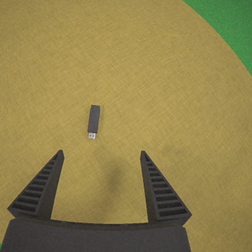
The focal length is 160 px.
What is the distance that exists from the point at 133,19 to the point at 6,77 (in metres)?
0.224

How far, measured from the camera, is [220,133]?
0.212m

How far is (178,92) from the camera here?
0.700 ft

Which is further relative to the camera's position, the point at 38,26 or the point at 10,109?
the point at 38,26

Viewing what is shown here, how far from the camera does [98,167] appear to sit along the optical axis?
186mm

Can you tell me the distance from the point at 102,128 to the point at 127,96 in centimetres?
5.3

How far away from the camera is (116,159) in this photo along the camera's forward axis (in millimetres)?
190

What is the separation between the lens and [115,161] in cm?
18.9

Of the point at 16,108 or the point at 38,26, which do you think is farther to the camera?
the point at 38,26

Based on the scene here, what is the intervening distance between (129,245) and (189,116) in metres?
0.183

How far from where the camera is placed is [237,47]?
1.203 metres

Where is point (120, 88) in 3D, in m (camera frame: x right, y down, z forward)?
(-0.007, -0.049, 0.205)

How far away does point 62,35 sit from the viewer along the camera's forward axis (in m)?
0.209

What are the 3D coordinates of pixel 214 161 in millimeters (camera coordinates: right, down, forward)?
(128, 51, 204)

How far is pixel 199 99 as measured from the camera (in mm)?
216

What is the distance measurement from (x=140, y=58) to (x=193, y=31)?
0.127 metres
